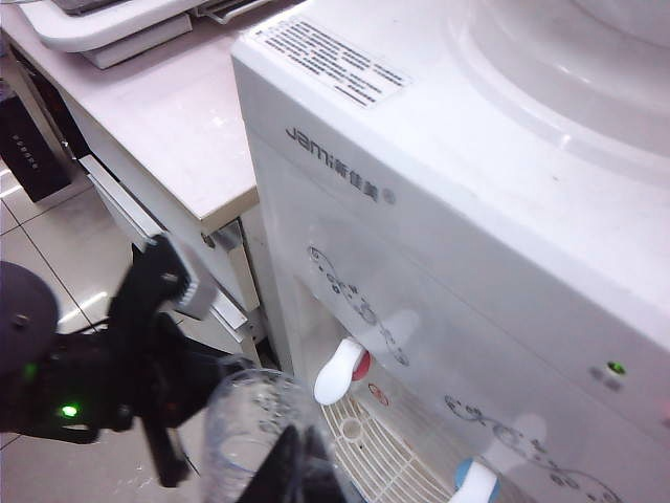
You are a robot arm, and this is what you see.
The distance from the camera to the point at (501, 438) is 22.5 centimetres.
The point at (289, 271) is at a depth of 33.0 centimetres.
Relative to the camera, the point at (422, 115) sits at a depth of 18.9 centimetres.
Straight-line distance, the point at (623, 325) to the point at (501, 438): 10.9 centimetres.
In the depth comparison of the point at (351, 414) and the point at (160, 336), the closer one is the point at (160, 336).
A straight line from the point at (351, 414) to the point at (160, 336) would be 24.4 centimetres long.
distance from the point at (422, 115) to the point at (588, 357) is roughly 10.6 centimetres
